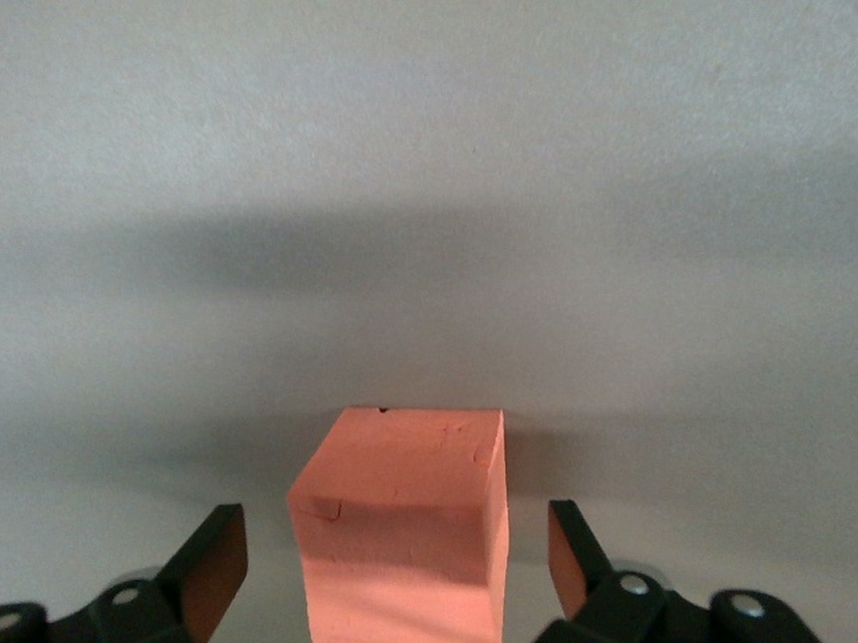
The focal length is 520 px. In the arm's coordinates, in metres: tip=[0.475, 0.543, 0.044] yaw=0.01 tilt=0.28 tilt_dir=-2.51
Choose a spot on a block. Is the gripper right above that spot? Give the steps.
Block: pixel (397, 503)
Where the gripper would land: (398, 512)
Error right in the image ≈ 0.006 m
Error up in the image ≈ 0.017 m
Image right, in the arm's axes = (cos(yaw), sin(yaw)) = (cos(0.01), sin(0.01)) = (1.000, 0.010)
Image up, in the arm's axes = (-sin(yaw), cos(yaw)) = (-0.010, 1.000)
Move = error right * image right + error up * image up = 0.006 * (1.000, 0.010) + 0.017 * (-0.010, 1.000) = (0.006, 0.017) m
Goal = tip + move = (0.475, 0.543) + (0.006, 0.017) = (0.481, 0.560) m
Distance to move = sqrt(0.006^2 + 0.017^2) = 0.018 m
Lined up (within 0.02 m)? 0.018 < 0.02, so yes
